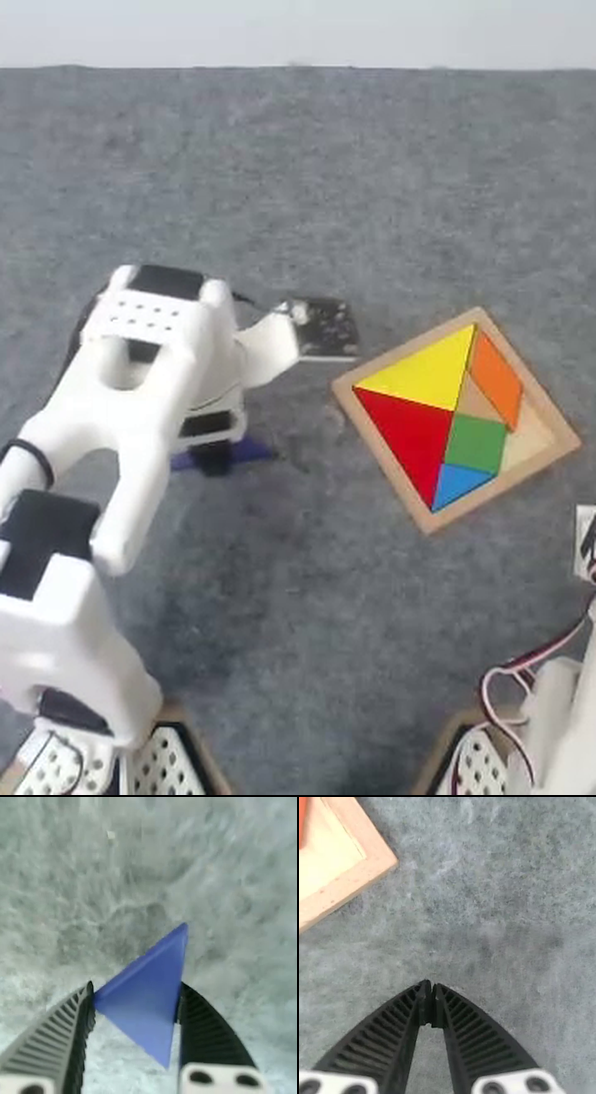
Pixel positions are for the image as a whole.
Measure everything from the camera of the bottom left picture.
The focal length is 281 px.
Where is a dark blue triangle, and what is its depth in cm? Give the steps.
Location: (145, 995)
Endpoints: (105, 984), (179, 996)
Size in the image = √((179 − 105)² + (996 − 984)²) = 75 px
Real size ≈ 3.1 cm
Distance = focal length × real size / size in the image = 281 × 3.1 / 75 = 11.6 cm
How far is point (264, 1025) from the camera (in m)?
0.166
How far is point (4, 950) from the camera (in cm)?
13.6
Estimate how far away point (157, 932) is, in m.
0.133
